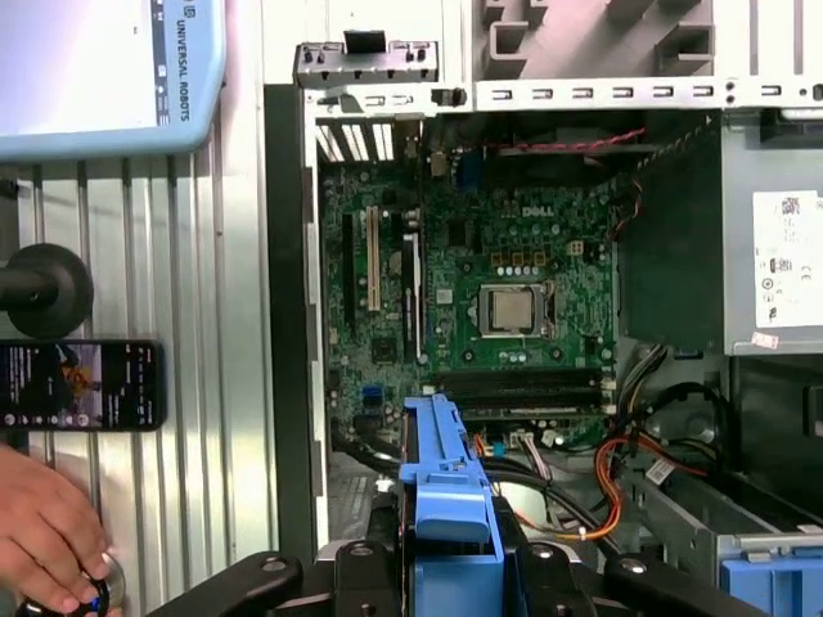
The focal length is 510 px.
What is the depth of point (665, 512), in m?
0.35
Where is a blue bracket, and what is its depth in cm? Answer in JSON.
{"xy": [458, 581], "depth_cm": 11.3}
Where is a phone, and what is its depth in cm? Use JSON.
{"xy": [84, 386], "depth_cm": 43.5}
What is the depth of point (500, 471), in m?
0.37
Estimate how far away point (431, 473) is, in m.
0.14
